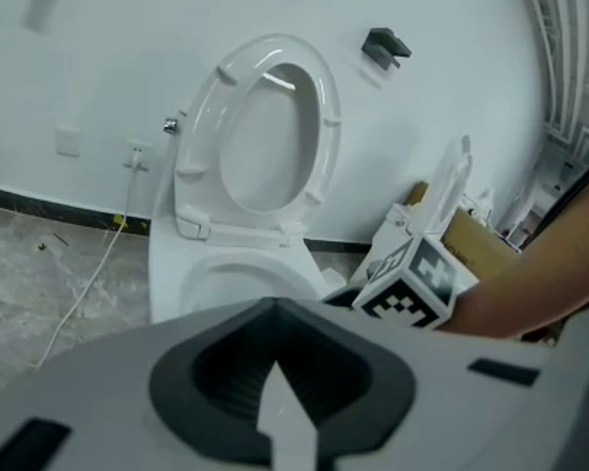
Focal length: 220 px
| nearer item, the spot at pixel (345, 37) vs the toilet seen at (229, 262) | the toilet seen at (229, 262) |
| the spot at pixel (170, 131) vs the spot at pixel (133, 80) farther | the spot at pixel (133, 80) |
| distance camera to the spot at pixel (304, 192) | 499 mm |
| distance camera to the spot at pixel (319, 128) | 443 mm |
| lens-to-spot at pixel (258, 275) distance | 556 mm |
| the spot at pixel (118, 150) camera distance | 571 mm |
| 3D dist the spot at pixel (118, 150) to the toilet seen at (229, 262) | 567 mm |
